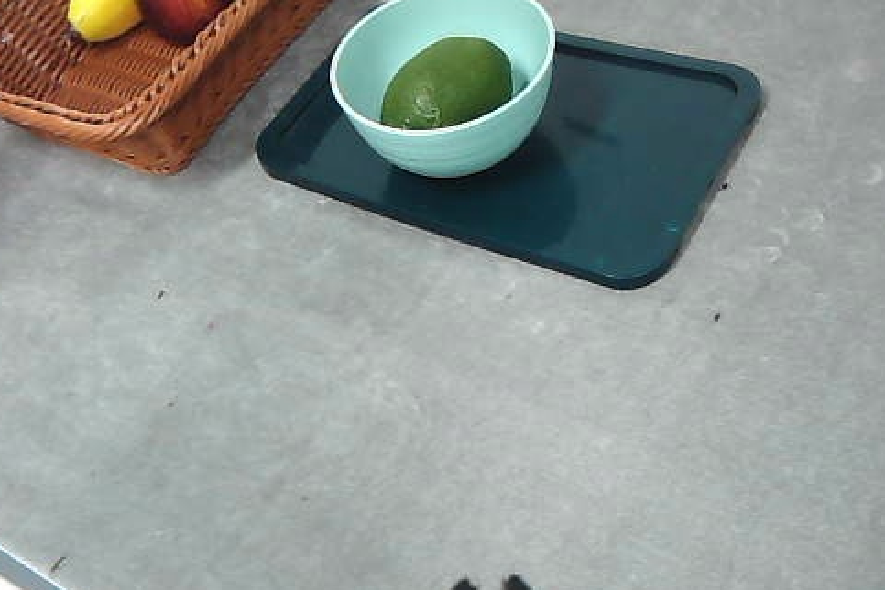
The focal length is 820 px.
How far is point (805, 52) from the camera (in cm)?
48.1
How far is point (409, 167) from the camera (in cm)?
44.1
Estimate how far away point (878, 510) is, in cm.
33.7
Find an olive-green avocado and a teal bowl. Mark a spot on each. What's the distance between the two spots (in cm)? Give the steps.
Olive-green avocado: at (449, 79), depth ~ 43.3 cm
Teal bowl: at (446, 145), depth ~ 41.5 cm
Offset across the image ~ 4.0 cm
Depth offset = 43.3 - 41.5 = 1.8 cm
Distance = sqrt(offset across the image**2 + depth offset**2) = sqrt(4.0**2 + 1.8**2) = 4.4 cm
